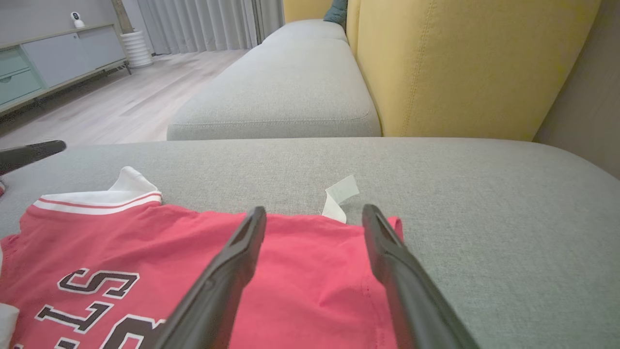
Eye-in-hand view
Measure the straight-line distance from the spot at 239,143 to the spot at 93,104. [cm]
226 centimeters.
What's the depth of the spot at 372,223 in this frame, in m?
0.10 meters.
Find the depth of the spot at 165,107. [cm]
167 centimeters.
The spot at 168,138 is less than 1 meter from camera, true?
Yep.
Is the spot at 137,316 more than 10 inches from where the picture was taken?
Nope.
